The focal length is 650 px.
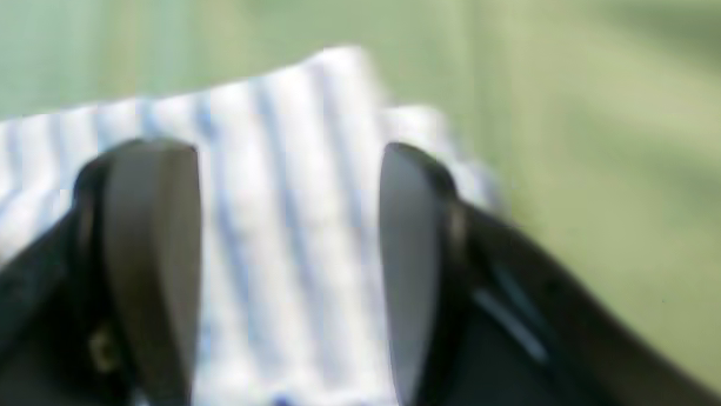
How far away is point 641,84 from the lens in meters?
0.23

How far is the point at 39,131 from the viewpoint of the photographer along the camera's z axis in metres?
0.22

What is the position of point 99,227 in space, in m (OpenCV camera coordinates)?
(-0.035, 0.003, 0.082)

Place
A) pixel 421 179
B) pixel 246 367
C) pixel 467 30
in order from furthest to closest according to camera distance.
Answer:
pixel 467 30 > pixel 246 367 > pixel 421 179

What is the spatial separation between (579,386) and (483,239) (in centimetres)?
2.6

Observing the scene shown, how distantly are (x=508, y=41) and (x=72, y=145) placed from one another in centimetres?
15.9

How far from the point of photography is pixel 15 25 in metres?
0.26

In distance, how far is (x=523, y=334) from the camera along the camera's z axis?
75mm

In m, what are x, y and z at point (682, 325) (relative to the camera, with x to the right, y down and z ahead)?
(0.093, 0.036, 0.198)

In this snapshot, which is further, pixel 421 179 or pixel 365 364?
pixel 365 364

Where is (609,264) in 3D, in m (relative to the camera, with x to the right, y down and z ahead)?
(0.075, 0.019, 0.206)

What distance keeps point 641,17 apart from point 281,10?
12.8cm

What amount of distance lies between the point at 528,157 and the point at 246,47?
110mm

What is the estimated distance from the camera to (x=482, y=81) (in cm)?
23.3

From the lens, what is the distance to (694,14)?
238mm

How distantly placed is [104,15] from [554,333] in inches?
9.43

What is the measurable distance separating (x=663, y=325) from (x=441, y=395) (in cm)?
12.7

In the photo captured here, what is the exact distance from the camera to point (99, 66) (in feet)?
0.81

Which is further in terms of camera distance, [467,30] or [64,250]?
[467,30]

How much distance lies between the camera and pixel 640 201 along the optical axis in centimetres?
21.4

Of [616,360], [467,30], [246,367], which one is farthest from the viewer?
[467,30]

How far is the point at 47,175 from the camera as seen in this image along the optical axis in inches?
8.49
